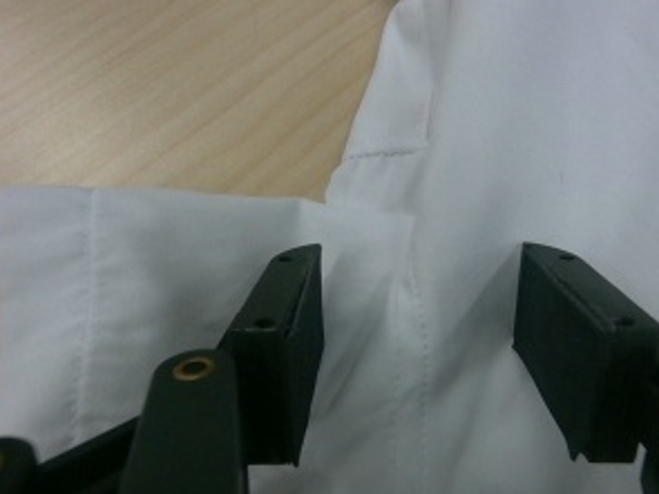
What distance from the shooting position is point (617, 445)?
0.225ft

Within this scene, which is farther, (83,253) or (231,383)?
(83,253)

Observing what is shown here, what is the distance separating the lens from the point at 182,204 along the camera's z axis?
0.407ft

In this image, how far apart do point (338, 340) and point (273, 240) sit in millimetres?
31

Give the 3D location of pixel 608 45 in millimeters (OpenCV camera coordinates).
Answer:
(84, -61, 138)

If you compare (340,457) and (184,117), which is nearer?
(340,457)

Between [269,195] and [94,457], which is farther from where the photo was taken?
[269,195]

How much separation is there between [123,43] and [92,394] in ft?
0.418

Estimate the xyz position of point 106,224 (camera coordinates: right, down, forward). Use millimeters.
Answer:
(-54, -5, 124)

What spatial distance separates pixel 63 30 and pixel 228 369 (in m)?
0.173

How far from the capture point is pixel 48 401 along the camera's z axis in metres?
0.103

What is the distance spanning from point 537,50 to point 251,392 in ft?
0.385

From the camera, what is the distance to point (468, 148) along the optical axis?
4.51 inches

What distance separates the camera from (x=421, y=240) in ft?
0.351

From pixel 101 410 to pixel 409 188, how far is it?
82 millimetres

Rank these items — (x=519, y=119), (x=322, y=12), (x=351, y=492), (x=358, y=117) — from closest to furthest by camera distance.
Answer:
(x=351, y=492)
(x=519, y=119)
(x=358, y=117)
(x=322, y=12)

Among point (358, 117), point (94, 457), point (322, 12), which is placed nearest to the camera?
point (94, 457)

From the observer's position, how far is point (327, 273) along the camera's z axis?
0.109 metres

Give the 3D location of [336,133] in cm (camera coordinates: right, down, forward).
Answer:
(0.2, -3.4, 14.3)

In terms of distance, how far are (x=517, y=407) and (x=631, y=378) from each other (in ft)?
0.100

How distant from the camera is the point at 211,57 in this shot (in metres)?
0.168

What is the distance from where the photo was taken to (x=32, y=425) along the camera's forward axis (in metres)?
0.101

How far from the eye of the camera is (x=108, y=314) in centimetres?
11.2
